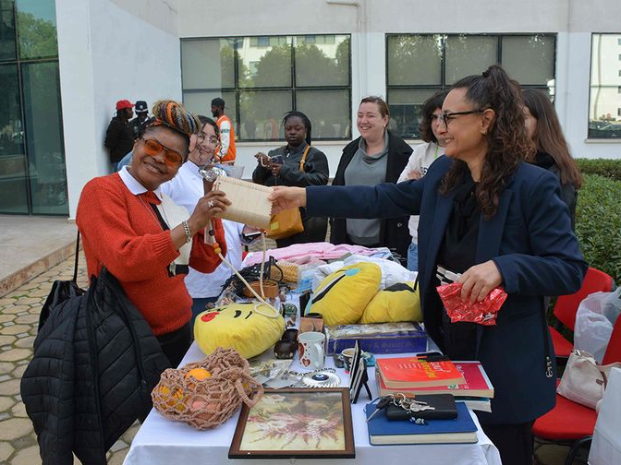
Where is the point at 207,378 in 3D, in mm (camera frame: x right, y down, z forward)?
(-310, 441, 1724)

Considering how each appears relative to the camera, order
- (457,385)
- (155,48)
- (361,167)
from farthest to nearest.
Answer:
(155,48) → (361,167) → (457,385)

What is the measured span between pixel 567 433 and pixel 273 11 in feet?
36.8

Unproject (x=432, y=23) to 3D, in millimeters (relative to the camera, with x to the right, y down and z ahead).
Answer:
(2565, -4388, 12111)

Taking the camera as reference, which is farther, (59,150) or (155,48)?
(155,48)

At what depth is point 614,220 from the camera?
3941mm

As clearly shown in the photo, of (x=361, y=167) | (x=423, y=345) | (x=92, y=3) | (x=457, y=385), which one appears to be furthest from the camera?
(x=92, y=3)

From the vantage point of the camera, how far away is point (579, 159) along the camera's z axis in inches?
459

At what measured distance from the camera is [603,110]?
41.1 feet

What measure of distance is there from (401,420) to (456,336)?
516mm

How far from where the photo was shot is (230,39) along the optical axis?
12295 millimetres

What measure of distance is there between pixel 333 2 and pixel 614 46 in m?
6.00

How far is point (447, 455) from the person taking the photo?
1607mm

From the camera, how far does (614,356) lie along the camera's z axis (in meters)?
2.77

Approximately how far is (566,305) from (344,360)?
2001 mm

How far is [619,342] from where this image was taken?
274 cm

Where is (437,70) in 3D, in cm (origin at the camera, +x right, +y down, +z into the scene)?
(273, -349, 1242)

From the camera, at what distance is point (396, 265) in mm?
2916

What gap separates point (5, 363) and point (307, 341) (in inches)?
130

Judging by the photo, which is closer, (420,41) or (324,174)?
(324,174)

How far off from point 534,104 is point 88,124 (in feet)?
23.9

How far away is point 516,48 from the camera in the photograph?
40.5ft

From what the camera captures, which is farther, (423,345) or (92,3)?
(92,3)
